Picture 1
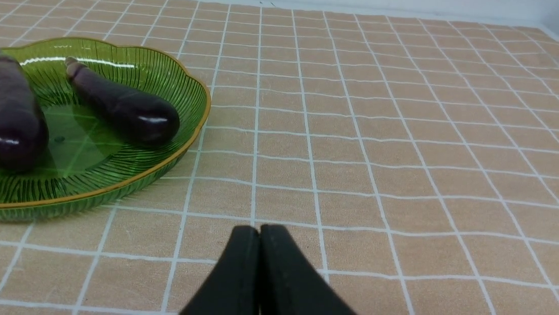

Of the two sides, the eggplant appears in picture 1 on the left.
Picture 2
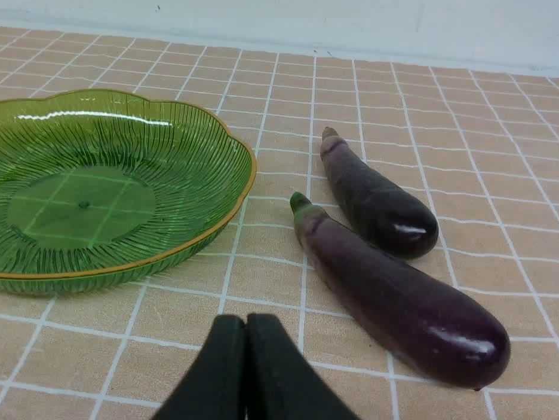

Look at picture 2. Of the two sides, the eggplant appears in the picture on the right.
